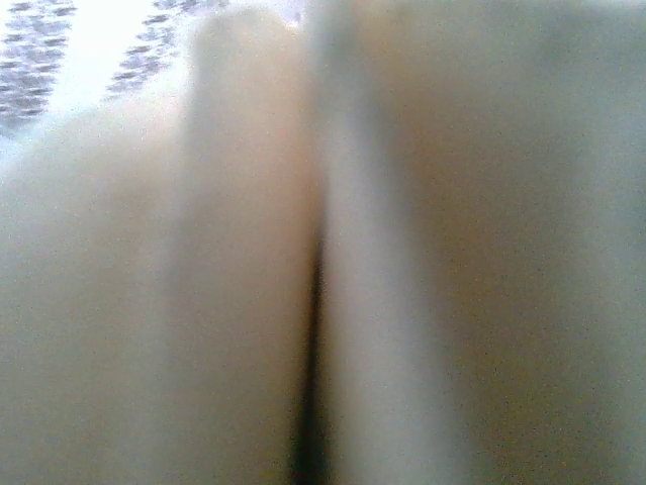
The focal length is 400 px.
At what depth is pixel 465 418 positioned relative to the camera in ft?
0.291

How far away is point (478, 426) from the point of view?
0.088m

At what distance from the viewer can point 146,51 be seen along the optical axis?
21.11 inches

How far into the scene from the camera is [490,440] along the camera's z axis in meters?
0.087

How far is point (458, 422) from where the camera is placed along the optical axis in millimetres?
88

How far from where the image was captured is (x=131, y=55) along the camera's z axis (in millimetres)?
544

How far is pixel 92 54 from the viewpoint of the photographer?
1.796 ft
